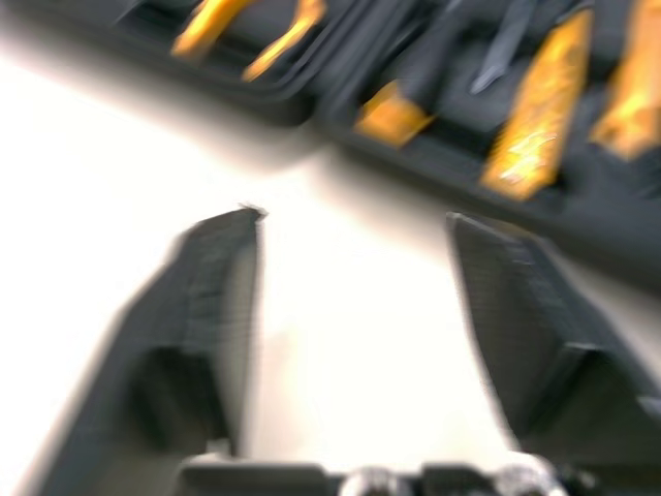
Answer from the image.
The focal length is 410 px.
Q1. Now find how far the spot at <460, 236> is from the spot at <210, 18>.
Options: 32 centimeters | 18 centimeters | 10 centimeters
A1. 18 centimeters

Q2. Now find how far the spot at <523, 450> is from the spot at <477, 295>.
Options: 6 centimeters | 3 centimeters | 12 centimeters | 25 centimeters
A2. 3 centimeters

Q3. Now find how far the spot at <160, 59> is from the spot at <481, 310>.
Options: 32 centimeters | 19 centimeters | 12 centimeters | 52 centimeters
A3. 19 centimeters

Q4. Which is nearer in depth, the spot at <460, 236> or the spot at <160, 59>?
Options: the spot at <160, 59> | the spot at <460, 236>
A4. the spot at <460, 236>

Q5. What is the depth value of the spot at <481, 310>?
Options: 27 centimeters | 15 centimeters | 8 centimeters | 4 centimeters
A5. 8 centimeters

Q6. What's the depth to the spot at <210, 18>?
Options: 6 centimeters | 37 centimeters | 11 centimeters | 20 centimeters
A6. 20 centimeters

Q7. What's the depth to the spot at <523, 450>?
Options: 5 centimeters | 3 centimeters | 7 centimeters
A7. 7 centimeters

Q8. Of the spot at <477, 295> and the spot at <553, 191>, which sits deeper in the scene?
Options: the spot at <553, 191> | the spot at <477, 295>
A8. the spot at <553, 191>

